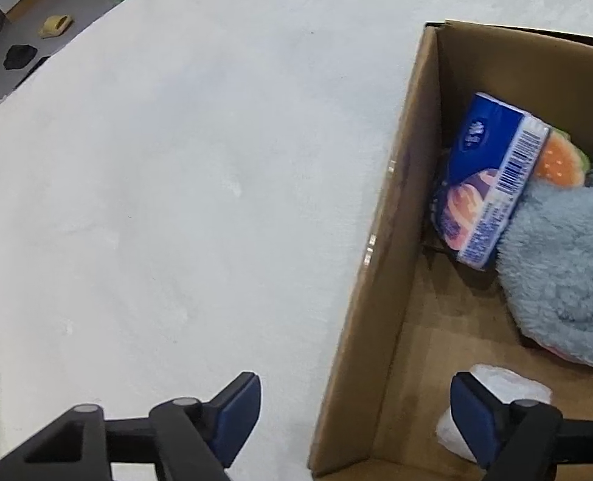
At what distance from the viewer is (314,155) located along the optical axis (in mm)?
285

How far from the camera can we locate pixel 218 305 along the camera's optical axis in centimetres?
26.0

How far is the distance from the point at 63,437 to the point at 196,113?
0.300m

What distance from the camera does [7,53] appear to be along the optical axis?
1507 mm

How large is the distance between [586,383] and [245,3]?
419 mm

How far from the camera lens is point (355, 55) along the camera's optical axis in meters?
0.316

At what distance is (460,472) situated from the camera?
17.4cm

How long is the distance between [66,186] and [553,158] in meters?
0.372

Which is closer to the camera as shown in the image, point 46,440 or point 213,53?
point 46,440

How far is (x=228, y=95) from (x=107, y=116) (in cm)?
13.2

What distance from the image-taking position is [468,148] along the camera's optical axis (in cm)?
18.2

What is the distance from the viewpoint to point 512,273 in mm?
162

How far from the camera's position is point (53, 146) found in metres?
0.404

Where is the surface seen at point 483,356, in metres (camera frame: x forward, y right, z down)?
(0.189, 0.085, 0.053)

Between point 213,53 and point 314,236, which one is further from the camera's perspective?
point 213,53

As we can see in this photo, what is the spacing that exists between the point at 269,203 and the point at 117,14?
1.321 ft

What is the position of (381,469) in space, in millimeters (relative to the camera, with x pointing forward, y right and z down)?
(159, 31, 90)

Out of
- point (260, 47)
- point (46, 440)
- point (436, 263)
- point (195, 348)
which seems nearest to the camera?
point (46, 440)

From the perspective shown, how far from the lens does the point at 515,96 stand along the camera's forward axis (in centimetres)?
19.0

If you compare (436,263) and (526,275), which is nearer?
(526,275)

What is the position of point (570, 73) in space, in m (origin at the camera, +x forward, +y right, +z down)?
(0.163, 0.118, -0.077)

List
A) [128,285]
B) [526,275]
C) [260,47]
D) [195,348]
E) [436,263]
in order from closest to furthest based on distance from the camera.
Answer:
[526,275] → [436,263] → [195,348] → [128,285] → [260,47]
